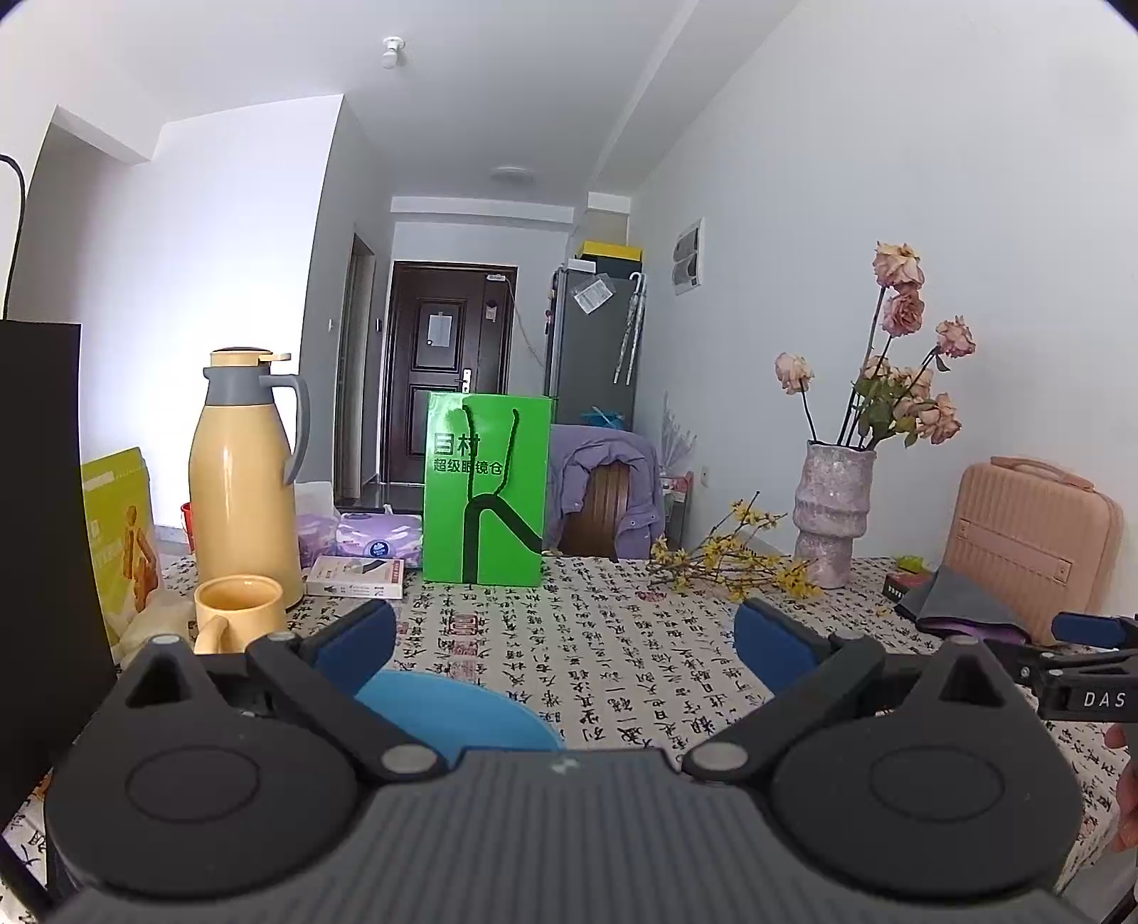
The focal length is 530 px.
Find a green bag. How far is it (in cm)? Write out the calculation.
Location: (488, 444)
Endpoints: (481, 583), (490, 394)
Span in the image = sqrt((490 - 481)^2 + (583 - 394)^2) = 189 px
Actual span ≈ 27.8 cm
Depth = focal length * actual span / span in the image = 530 * 27.8 / 189 = 78.0 cm
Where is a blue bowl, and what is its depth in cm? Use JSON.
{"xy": [452, 716], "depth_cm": 28.0}
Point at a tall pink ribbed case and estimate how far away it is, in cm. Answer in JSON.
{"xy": [1009, 531], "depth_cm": 62.4}
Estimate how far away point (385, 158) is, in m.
3.45
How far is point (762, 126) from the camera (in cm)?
170.7
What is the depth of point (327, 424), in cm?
336.0
